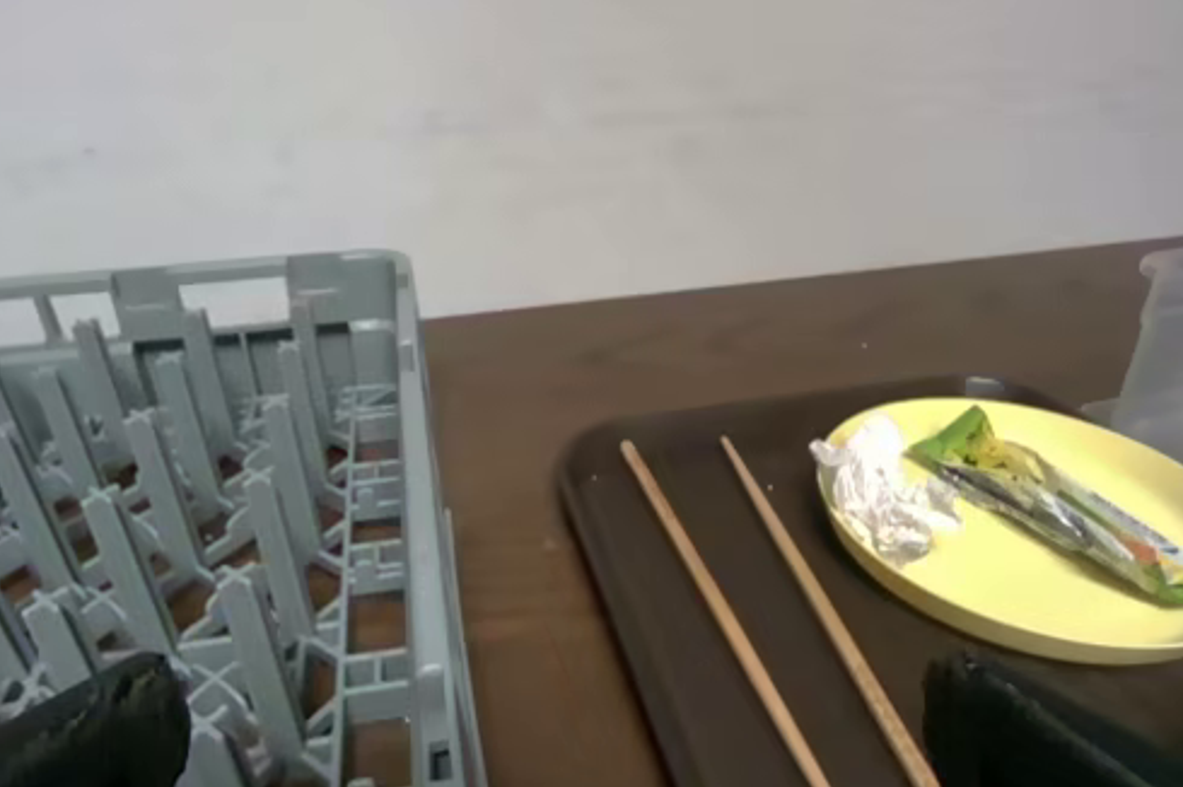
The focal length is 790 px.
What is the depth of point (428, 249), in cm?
60.1
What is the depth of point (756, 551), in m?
0.366
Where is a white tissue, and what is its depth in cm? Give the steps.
Pixel: (892, 508)
Edge pixels: (843, 444), (930, 541)
Apparent span = √((930 − 843)² + (541 − 444)²) = 130 px
Physical span ≈ 6.6 cm
Distance = focal length × physical span / apparent span = 790 × 6.6 / 130 = 40.1 cm
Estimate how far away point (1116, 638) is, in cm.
31.2
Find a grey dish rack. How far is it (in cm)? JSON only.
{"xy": [211, 496], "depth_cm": 39.3}
